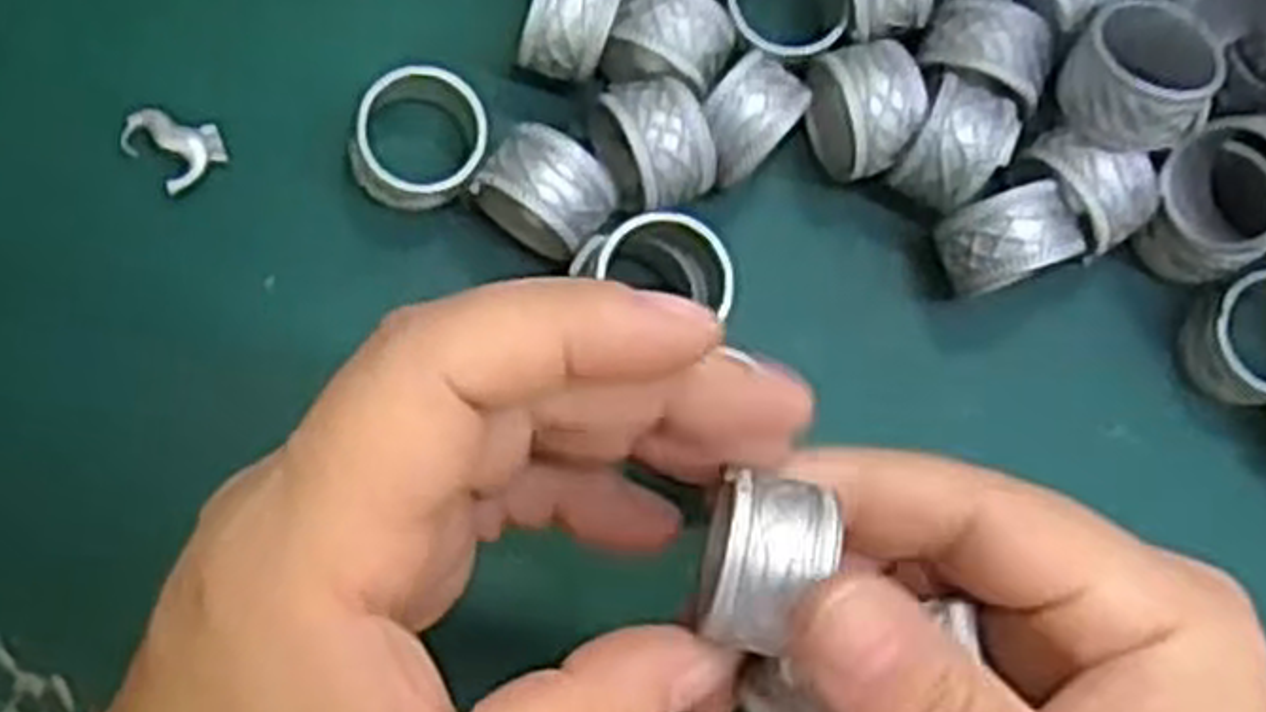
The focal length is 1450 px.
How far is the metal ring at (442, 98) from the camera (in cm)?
30.8
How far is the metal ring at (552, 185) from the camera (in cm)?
30.3
